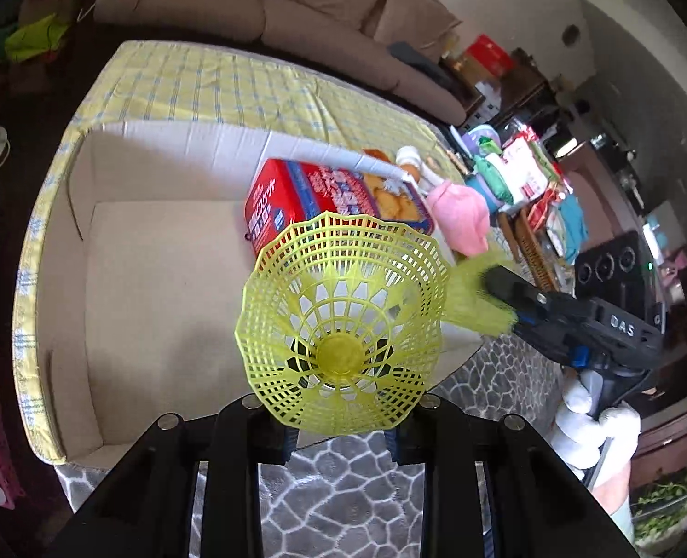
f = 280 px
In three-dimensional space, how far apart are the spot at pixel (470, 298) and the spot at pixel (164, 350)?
approx. 7.7in
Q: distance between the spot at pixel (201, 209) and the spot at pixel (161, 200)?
approx. 1.5in
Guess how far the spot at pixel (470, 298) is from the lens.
approx. 6.2in
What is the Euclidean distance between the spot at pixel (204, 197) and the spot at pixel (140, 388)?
approx. 6.3in
